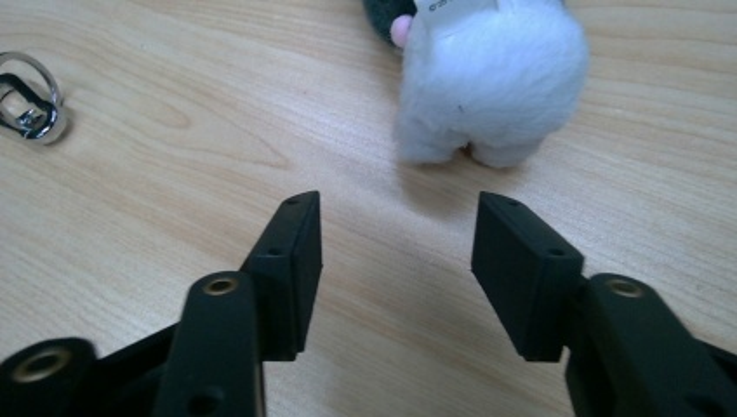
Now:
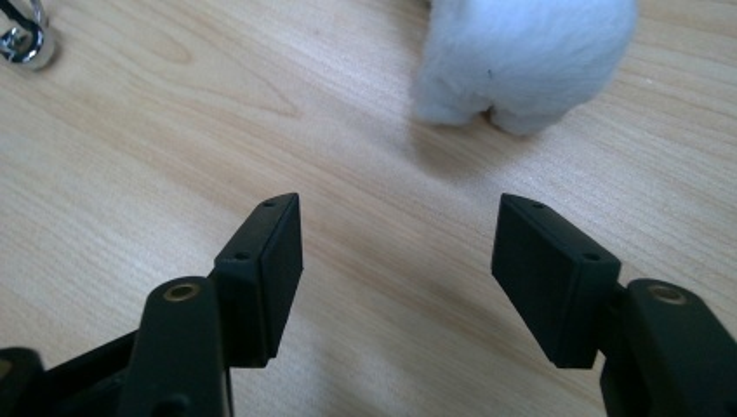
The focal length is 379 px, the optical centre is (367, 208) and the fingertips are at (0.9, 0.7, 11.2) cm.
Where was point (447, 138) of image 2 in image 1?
[433, 177]
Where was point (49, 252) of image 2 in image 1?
[47, 316]
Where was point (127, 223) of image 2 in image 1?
[126, 280]
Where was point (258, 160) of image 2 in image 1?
[252, 211]
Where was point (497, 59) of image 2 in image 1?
[465, 95]
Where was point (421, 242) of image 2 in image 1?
[416, 279]
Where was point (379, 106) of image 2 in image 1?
[366, 153]
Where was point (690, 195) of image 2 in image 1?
[678, 213]
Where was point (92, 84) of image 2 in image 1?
[99, 153]
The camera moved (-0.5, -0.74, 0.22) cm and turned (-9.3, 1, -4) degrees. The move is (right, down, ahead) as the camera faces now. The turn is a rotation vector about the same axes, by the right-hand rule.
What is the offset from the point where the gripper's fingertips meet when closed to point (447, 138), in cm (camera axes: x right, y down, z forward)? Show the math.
Match in image 1: (433, 177)
Lens distortion: small
Corrected for the turn = (433, 177) rotated by (9.3, -1, 4) degrees = (432, 119)
Disparity in y = 119 - 138 = -19 px
Pixels from centre = 119 - 208 = -89 px
Depth = (focal length * move down - pixels from centre * move ahead) / disparity = (379 * (-0.74) - (-89) * 0.22) / (-19) = (-280.46 - (-19.58)) / (-19) = -260.88 / (-19) = 13.7 cm
Right of the camera = (x - centre x) * depth / focal length = (447 - 367) * 13.7 / 379 = 2.9 cm
Down from the camera = (y - centre y) * depth / focal length = (138 - 208) * 13.7 / 379 = -2.5 cm
From the fingertips = (right, down, depth) - fingertips = (2.9, -2.5, 13.7) - (0.9, 0.7, 11.2) = (2.0, -3.2, 2.5) cm
Is that point where the fingertips would close? no
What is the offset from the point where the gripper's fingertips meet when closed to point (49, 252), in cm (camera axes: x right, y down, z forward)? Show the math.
Match in image 1: (47, 316)
Lens distortion: small
Corrected for the turn = (47, 316) rotated by (9.3, -1, 4) degrees = (40, 231)
Disparity in y = 231 - 252 = -21 px
Pixels from centre = 231 - 208 = 23 px
Depth = (focal length * move down - pixels from centre * move ahead) / disparity = (379 * (-0.74) - 23 * 0.22) / (-21) = (-280.46 - 5.06) / (-21) = -285.52 / (-21) = 13.6 cm
Right of the camera = (x - centre x) * depth / focal length = (49 - 367) * 13.6 / 379 = -11.4 cm
Down from the camera = (y - centre y) * depth / focal length = (252 - 208) * 13.6 / 379 = 1.6 cm
From the fingertips = (right, down, depth) - fingertips = (-11.4, 1.6, 13.6) - (0.9, 0.7, 11.2) = (-12.3, 0.9, 2.4) cm
Is that point where the fingertips would close? no
